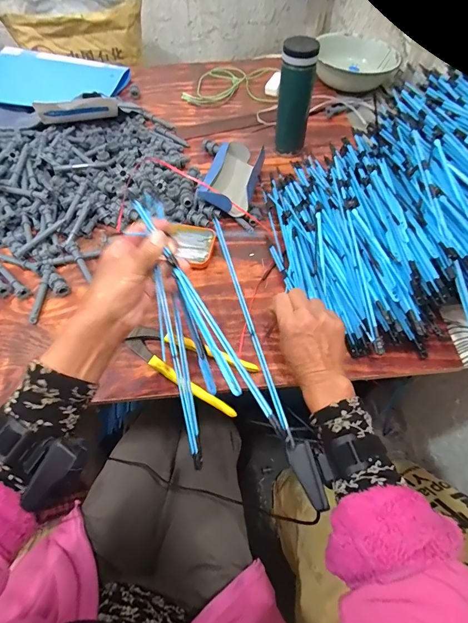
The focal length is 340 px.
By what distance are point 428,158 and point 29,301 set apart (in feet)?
2.07

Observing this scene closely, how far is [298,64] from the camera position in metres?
0.58

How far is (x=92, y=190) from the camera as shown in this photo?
606 mm

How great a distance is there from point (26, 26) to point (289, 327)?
159.2 cm

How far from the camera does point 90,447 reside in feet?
3.46

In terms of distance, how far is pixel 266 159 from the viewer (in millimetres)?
704

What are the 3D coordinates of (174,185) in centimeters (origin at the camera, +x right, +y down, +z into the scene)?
(-10.9, -23.2, 61.6)

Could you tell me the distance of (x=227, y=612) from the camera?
0.43 m

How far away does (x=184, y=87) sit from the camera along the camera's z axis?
87.7 cm

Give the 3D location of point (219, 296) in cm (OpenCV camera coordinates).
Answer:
(-2.3, -2.3, 51.9)

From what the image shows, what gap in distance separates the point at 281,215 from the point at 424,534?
0.47 m

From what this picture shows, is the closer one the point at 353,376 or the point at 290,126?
the point at 353,376

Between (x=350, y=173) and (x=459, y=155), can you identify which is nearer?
(x=459, y=155)

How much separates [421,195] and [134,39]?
1.42m

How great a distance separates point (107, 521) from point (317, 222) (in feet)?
1.91

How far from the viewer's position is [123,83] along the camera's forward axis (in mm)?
896

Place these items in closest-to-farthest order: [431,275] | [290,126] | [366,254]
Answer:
[431,275] → [366,254] → [290,126]

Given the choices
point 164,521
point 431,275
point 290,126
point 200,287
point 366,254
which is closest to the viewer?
point 431,275

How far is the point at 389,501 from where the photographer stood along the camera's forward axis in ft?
0.98

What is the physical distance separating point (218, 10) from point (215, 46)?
0.499 ft

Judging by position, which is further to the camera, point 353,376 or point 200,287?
point 200,287

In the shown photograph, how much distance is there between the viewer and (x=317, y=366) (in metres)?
0.40

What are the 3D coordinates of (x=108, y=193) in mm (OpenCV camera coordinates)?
(-230, -216, 614)
